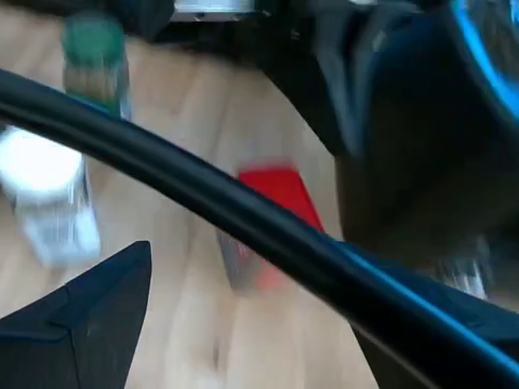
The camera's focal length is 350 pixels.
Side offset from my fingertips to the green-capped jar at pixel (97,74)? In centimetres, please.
Left by 9 cm
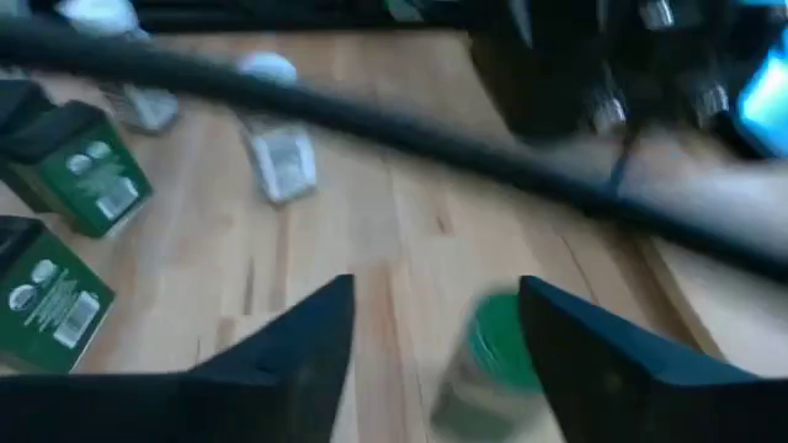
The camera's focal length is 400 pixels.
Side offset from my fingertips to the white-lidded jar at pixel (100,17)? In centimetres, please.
Left by 23 cm
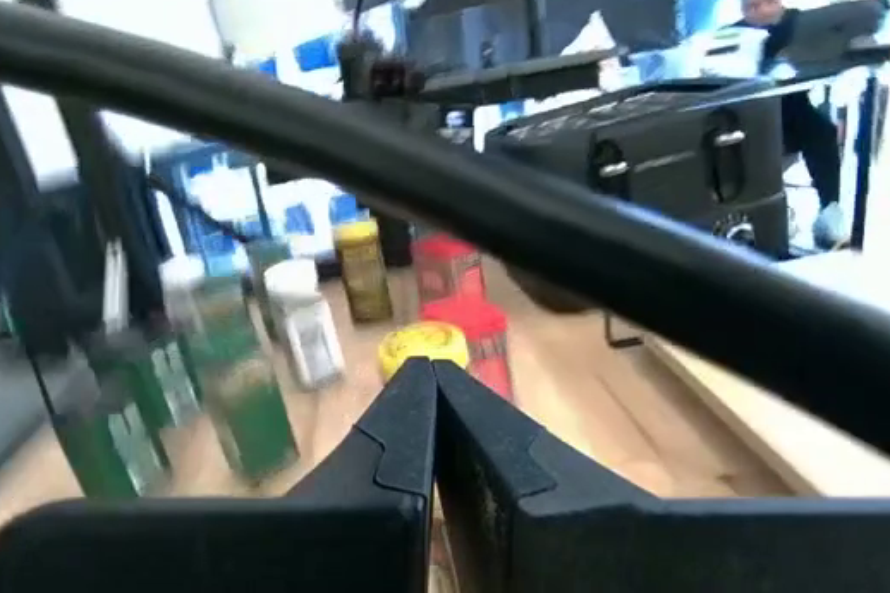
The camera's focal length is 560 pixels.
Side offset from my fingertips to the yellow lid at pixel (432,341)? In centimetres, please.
Right by 2 cm
